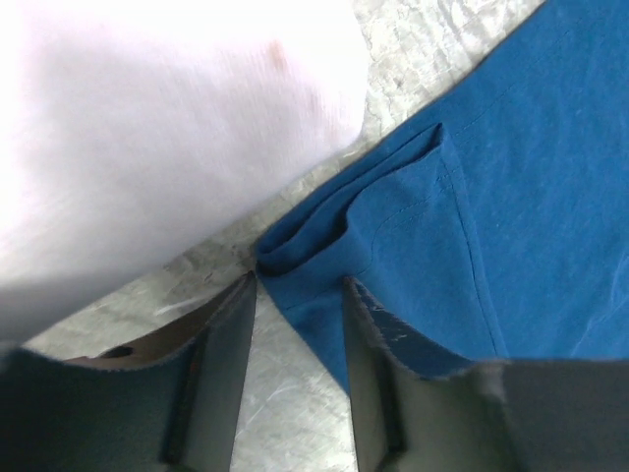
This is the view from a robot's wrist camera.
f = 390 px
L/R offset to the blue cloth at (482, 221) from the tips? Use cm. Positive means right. +9.1
